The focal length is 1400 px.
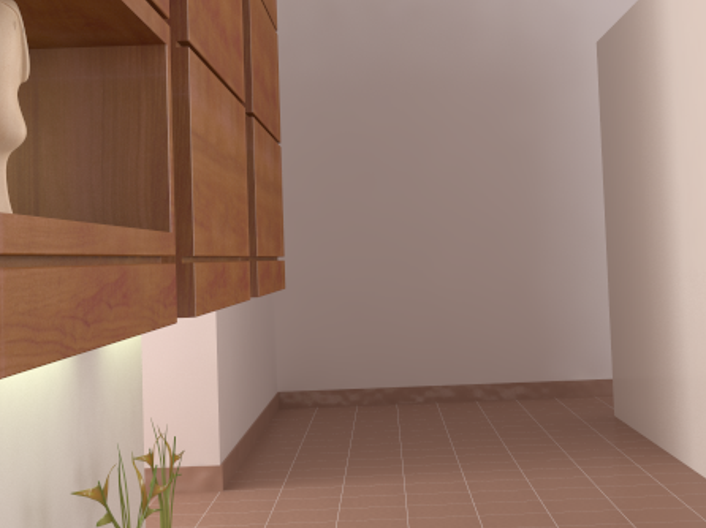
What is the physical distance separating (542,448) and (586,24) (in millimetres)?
3196

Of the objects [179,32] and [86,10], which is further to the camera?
[179,32]

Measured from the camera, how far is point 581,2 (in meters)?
8.51

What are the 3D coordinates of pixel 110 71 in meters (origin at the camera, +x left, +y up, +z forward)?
(0.34, 0.27, 1.97)

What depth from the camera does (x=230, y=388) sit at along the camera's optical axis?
5999mm

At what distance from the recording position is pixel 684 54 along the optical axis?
534 cm

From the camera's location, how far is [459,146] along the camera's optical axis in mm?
8531

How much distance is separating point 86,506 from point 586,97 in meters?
5.96

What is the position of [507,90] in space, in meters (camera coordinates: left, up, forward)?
(-0.95, 1.06, 8.52)

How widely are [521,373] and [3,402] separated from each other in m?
6.28

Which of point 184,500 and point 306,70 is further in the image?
point 306,70

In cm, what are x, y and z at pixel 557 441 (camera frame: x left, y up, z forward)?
(-95, -82, 656)

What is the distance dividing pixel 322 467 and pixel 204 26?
388cm

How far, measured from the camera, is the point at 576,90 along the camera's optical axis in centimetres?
851

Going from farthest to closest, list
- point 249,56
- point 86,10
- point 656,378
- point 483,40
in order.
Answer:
point 483,40 → point 656,378 → point 249,56 → point 86,10

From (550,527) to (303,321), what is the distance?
163 inches

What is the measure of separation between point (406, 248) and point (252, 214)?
5269 mm

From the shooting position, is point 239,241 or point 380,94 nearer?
point 239,241

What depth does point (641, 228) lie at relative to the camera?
6421 mm

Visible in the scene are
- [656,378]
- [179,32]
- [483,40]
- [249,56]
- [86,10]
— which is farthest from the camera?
[483,40]

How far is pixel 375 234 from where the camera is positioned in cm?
854

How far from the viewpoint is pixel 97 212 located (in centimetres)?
197

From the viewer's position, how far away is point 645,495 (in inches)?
199
